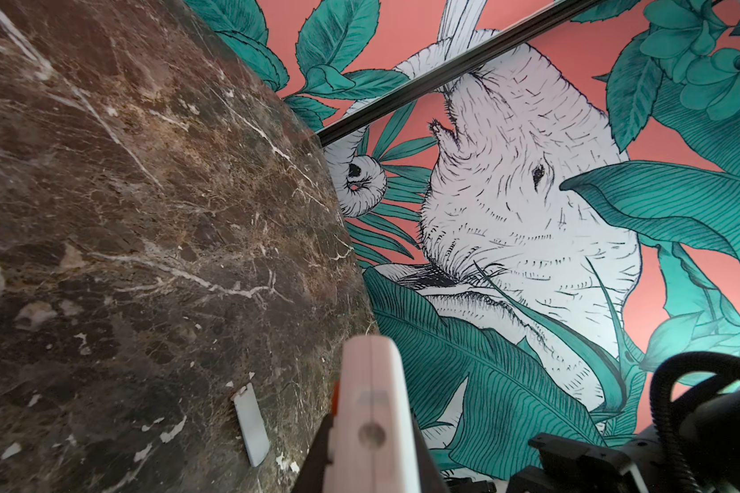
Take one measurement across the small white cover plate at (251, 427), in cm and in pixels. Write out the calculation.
Actual size ≈ 6.2 cm
Opposite edges: (241, 389), (262, 461)
Apparent size = √((262 − 241)² + (461 − 389)²) = 75 px
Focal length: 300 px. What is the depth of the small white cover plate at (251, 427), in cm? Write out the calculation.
Depth = focal length × actual size ÷ apparent size = 300 × 6.2 ÷ 75 = 24.8 cm
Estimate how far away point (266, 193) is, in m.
0.428
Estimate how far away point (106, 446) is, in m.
0.166
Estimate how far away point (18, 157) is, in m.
0.171
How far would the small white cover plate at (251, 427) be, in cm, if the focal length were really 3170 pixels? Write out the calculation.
Depth = focal length × actual size ÷ apparent size = 3170 × 6.2 ÷ 75 = 262.1 cm
